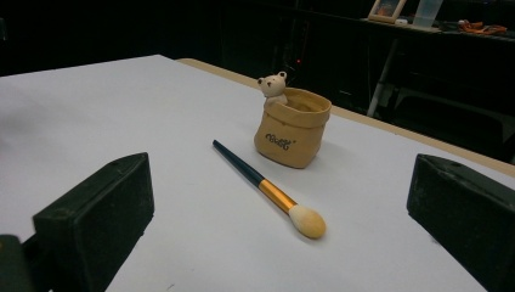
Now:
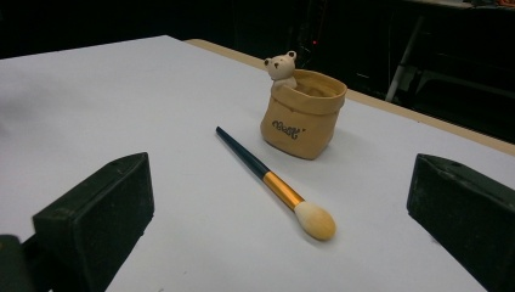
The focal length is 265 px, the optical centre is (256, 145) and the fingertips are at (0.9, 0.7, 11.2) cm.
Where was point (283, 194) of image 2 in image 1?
[278, 199]
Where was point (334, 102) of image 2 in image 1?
[321, 116]
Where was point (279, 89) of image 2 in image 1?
[272, 105]
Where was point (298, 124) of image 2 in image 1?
[289, 137]
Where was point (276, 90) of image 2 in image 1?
[268, 106]
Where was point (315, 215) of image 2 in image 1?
[307, 217]
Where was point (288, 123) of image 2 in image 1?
[280, 136]
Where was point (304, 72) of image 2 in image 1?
[293, 90]
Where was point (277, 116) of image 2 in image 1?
[270, 129]
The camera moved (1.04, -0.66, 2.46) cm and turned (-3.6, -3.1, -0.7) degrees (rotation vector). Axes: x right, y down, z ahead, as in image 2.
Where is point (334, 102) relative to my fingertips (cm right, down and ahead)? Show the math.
Same point in image 1: (321, 116)
Lens distortion: small
Corrected for the turn = (321, 116) rotated by (3.6, 3.1, 0.7) degrees = (338, 99)
Shift in x = 338 - 334 = 4 px, too small to triangulate
Estimated depth ~ 25.7 cm
Right of the camera = (x - centre x) * depth / focal length = (334 - 256) * 25.7 / 265 = 7.6 cm
Down from the camera = (y - centre y) * depth / focal length = (102 - 145) * 25.7 / 265 = -4.2 cm
From the fingertips = (right, down, depth) - fingertips = (7.6, -4.2, 25.7) - (0.9, 0.7, 11.2) = (6.7, -4.9, 14.5) cm
Between the fingers? no
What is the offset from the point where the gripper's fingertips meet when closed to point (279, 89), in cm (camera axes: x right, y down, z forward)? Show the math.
Same point in image 1: (272, 105)
Lens distortion: small
Corrected for the turn = (272, 105) rotated by (3.6, 3.1, 0.7) degrees = (287, 88)
Shift in x = 287 - 279 = 8 px, too small to triangulate
Estimated depth ~ 27.1 cm
Right of the camera = (x - centre x) * depth / focal length = (279 - 256) * 27.1 / 265 = 2.4 cm
Down from the camera = (y - centre y) * depth / focal length = (89 - 145) * 27.1 / 265 = -5.7 cm
From the fingertips = (right, down, depth) - fingertips = (2.4, -5.7, 27.1) - (0.9, 0.7, 11.2) = (1.5, -6.4, 15.9) cm
Between the fingers? no
